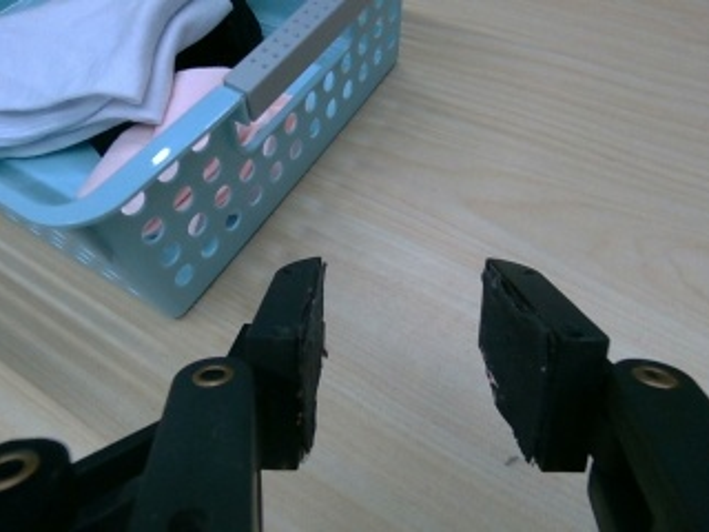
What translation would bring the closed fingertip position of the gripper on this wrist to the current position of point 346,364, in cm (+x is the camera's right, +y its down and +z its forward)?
(-1.3, 3.2, 7.4)

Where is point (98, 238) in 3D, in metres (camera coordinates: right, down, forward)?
(-0.073, -0.008, 0.138)

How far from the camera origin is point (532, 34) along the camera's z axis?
0.929 feet

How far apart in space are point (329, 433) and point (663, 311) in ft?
0.458

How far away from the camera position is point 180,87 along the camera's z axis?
23.0 cm

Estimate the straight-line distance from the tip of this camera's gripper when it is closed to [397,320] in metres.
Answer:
0.084

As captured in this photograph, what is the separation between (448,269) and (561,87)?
0.133 m

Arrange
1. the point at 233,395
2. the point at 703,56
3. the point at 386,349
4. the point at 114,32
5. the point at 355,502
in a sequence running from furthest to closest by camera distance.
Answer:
the point at 703,56 → the point at 114,32 → the point at 386,349 → the point at 355,502 → the point at 233,395

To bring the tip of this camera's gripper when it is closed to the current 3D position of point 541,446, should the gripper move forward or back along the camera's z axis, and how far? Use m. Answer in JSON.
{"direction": "back", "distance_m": 0.037}

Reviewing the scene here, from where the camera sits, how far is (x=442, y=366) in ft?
0.602

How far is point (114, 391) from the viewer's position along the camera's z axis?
0.612ft

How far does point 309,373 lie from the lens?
0.079 m

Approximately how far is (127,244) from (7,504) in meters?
0.110

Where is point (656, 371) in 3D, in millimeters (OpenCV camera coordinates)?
(43, 15, 67)

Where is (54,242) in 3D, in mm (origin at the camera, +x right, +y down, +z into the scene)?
(-128, -10, 206)

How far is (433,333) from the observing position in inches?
7.50

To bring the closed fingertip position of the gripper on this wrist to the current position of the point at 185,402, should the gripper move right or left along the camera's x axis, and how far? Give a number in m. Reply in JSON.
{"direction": "left", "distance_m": 0.033}

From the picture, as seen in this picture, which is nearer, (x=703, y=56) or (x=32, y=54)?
(x=32, y=54)

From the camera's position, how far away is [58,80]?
0.231 metres

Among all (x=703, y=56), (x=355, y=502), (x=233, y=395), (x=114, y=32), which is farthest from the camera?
(x=703, y=56)

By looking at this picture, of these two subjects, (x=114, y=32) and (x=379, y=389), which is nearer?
(x=379, y=389)

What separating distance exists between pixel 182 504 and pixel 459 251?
0.175m

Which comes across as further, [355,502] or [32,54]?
[32,54]

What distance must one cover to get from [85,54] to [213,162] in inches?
4.73

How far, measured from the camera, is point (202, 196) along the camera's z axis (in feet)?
0.563

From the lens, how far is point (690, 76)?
257 millimetres

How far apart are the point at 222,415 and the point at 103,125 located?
0.737 ft
